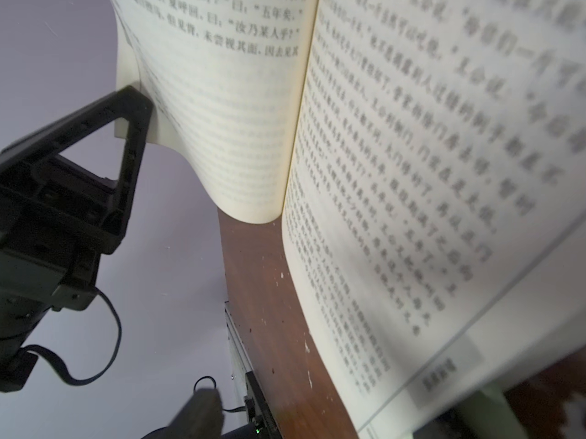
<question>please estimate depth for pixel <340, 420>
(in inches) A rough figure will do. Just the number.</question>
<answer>7</answer>
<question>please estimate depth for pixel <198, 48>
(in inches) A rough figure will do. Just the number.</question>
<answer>5</answer>
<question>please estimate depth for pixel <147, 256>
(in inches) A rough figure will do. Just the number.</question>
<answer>21</answer>
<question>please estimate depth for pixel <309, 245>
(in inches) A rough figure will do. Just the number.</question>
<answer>6</answer>
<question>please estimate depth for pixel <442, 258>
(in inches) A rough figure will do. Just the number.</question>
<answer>3</answer>
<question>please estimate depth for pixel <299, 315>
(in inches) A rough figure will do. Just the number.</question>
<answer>8</answer>
